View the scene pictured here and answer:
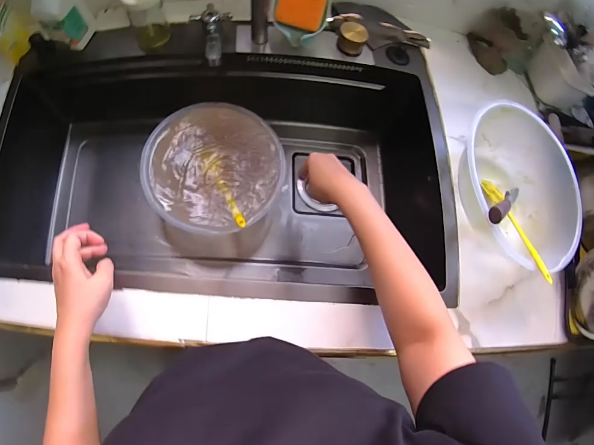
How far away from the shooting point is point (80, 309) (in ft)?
1.02

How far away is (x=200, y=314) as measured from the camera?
1.436 feet

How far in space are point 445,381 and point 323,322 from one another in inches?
8.05

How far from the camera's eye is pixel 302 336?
45.0 cm

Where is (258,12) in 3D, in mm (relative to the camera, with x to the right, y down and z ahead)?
(-37, -330, 509)

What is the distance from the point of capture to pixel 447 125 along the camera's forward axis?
578mm

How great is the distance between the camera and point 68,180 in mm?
692

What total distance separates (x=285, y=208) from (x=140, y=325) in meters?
0.41

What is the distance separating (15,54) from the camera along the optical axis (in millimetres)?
505

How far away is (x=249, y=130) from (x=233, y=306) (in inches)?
12.95

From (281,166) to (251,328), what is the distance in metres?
0.29

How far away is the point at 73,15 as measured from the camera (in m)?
0.46

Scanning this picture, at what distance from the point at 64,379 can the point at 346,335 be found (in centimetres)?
34.6

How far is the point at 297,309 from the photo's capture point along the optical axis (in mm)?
465

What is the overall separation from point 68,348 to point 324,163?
38.8 cm

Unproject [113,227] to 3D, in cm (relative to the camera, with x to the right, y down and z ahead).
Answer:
(-37.4, 0.5, 69.3)

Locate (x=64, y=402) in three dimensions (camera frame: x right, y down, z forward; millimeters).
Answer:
(-227, 182, 284)

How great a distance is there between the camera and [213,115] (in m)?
0.63

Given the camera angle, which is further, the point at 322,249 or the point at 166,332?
the point at 322,249
